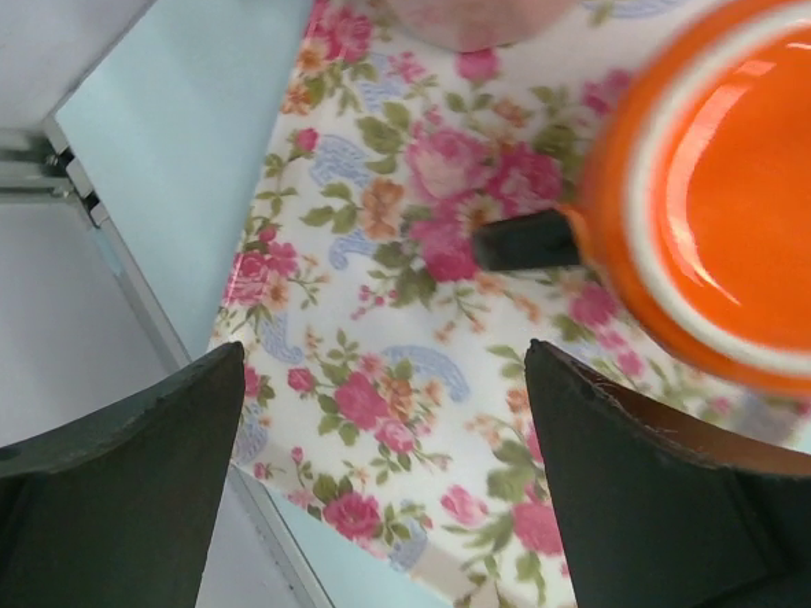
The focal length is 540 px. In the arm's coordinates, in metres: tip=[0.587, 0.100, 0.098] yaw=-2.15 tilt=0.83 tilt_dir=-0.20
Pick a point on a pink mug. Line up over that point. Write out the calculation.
Pink mug: pixel (464, 4)
Where the gripper would land: (455, 314)
Gap right in the picture: about 0.015 m
Gap up in the picture: about 0.099 m
Picture right, in the arm's axes = (cos(yaw), sin(yaw)) = (cos(-2.15), sin(-2.15)) = (-0.547, -0.837)
Picture up, in the arm's axes = (-sin(yaw), cos(yaw)) = (0.837, -0.547)
Move = gap right * picture right + gap up * picture up = 0.015 * (-0.547, -0.837) + 0.099 * (0.837, -0.547) = (0.075, -0.067) m
Goal = tip + move = (0.587, 0.100) + (0.075, -0.067) = (0.662, 0.033) m
Distance to move = sqrt(0.075^2 + (-0.067)^2) = 0.101 m
Lined up already (within 0.02 m)? 0.101 >= 0.02, so no
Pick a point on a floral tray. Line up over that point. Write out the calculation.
Floral tray: pixel (389, 423)
Where the gripper would land: (455, 314)
Gap right in the picture: about -0.030 m
Gap up in the picture: about -0.051 m
Picture right, in the arm's axes = (cos(yaw), sin(yaw)) = (cos(-2.15), sin(-2.15)) = (-0.547, -0.837)
Picture up, in the arm's axes = (-sin(yaw), cos(yaw)) = (0.837, -0.547)
Move = gap right * picture right + gap up * picture up = -0.030 * (-0.547, -0.837) + (-0.051) * (0.837, -0.547) = (-0.026, 0.053) m
Goal = tip + move = (0.587, 0.100) + (-0.026, 0.053) = (0.561, 0.153) m
Distance to move = sqrt((-0.026)^2 + 0.053^2) = 0.059 m
Lined up already (within 0.02 m)? 0.059 >= 0.02, so no
